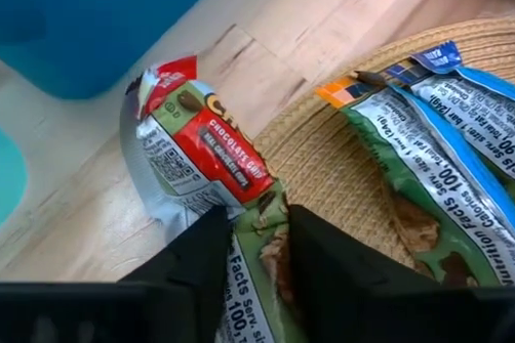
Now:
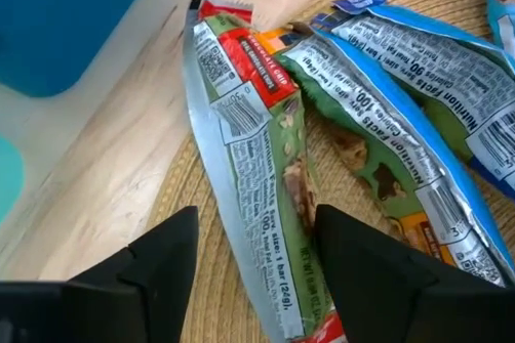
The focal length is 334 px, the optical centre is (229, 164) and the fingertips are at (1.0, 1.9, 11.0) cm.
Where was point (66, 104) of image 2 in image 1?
[91, 112]
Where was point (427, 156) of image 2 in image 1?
out of view
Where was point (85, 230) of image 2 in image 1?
[87, 268]
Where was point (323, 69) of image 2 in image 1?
[399, 132]
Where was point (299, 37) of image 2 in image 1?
[368, 89]
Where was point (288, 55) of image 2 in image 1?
[359, 110]
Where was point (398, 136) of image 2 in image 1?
[489, 228]
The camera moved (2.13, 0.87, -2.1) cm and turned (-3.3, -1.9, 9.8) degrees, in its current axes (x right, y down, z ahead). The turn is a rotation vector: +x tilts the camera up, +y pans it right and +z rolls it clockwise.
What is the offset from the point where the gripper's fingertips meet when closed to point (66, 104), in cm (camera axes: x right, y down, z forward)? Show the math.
Same point in image 1: (91, 112)
Lens distortion: small
With the camera's turn undone = (91, 112) rotated by (3.3, 1.9, -9.8) degrees = (94, 116)
Disparity in x = 94 - 66 = 28 px
Pixels from centre = 94 - 229 = -135 px
Depth = (focal length · move right - pixels from centre · move ahead) / disparity = (334 · 2.13 - (-135) · (-2.1)) / 28 = (711.42 - 283.5) / 28 = 427.92 / 28 = 15.3 cm
Right of the camera = (x - centre x) · depth / focal length = (66 - 229) · 15.3 / 334 = -7.5 cm
Down from the camera = (y - centre y) · depth / focal length = (104 - 164) · 15.3 / 334 = -2.7 cm
From the fingertips = (right, down, depth) - fingertips = (-7.5, -2.7, 15.3) - (1.0, 1.9, 11.0) = (-8.5, -4.6, 4.3) cm
Would the fingertips close on that exact spot? no
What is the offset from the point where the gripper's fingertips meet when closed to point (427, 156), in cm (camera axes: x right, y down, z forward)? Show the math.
Same point in image 1: out of view, so can't triangulate
Depth by eye ≈ 11.4 cm
Right of the camera = (x - centre x) · depth / focal length = (427 - 229) · 11.4 / 334 = 6.8 cm
Down from the camera = (y - centre y) · depth / focal length = (156 - 164) · 11.4 / 334 = -0.3 cm
From the fingertips = (right, down, depth) - fingertips = (6.8, -0.3, 11.4) - (1.0, 1.9, 11.0) = (5.8, -2.2, 0.4) cm
Would the fingertips close on that exact spot? no
